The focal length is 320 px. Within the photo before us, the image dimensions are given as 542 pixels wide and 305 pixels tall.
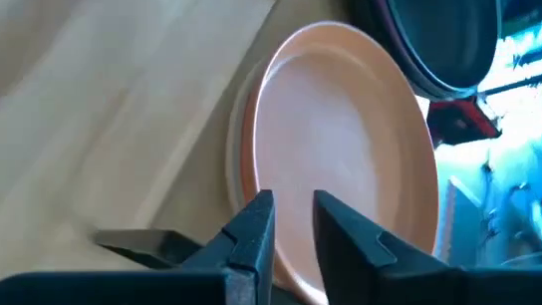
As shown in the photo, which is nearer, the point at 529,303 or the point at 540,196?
the point at 529,303

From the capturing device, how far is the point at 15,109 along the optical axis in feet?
0.822

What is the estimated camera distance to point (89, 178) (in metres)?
0.274

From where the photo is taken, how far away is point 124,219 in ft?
0.936

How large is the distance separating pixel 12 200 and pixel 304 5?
0.883 feet

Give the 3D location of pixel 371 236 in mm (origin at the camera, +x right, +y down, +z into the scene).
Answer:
(22, 19, 72)

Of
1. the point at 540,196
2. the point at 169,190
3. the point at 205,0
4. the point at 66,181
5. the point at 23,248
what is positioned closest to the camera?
the point at 169,190

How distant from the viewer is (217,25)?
0.379m

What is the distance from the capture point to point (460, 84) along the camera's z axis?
0.308 meters

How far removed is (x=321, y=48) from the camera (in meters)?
0.236

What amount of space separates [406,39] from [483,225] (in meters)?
2.886

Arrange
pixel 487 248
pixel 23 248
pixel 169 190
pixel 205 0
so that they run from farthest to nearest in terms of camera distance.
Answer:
1. pixel 487 248
2. pixel 205 0
3. pixel 23 248
4. pixel 169 190

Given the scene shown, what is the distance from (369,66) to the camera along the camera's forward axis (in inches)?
10.17

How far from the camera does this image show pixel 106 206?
0.278 metres

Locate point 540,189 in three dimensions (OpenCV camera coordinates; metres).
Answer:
(2.676, 0.370, 3.212)

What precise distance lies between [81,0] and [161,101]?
115 millimetres

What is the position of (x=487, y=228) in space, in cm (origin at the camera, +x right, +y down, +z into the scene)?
(174.2, 61.2, 260.4)

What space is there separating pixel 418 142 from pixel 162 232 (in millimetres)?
222

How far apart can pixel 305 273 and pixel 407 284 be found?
0.158m

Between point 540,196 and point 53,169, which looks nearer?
point 53,169

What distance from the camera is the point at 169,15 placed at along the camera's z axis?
344mm

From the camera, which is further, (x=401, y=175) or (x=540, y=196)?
(x=540, y=196)

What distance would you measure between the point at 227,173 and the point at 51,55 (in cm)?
21.3
